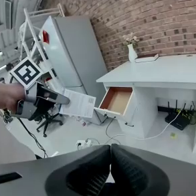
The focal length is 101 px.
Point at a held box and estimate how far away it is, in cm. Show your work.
Location: (73, 103)
Edge pixels: (75, 116), (79, 92)
Size in pixels = √((79 - 75)² + (116 - 92)²) = 24 px
Real size ≈ 8.6 cm
Depth = focal length × real size / size in pixels = 101 × 8.6 / 24 = 36.2 cm
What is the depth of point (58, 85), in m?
1.519
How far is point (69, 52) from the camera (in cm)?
104.5
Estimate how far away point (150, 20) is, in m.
0.866
